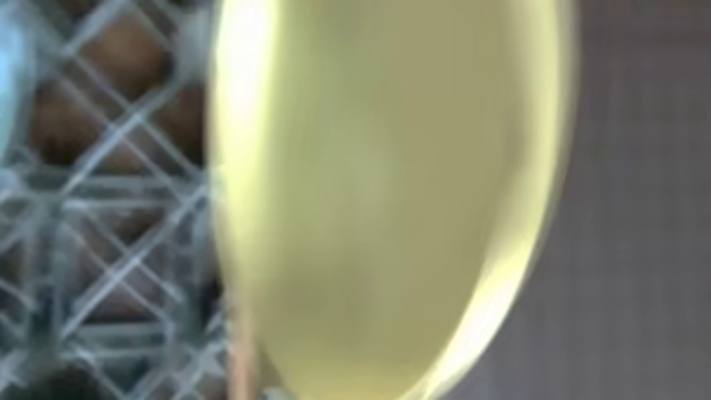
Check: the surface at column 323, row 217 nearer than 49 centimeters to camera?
Yes.
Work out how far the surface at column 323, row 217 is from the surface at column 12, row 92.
11 centimeters.
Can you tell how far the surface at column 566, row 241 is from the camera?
35 centimeters.
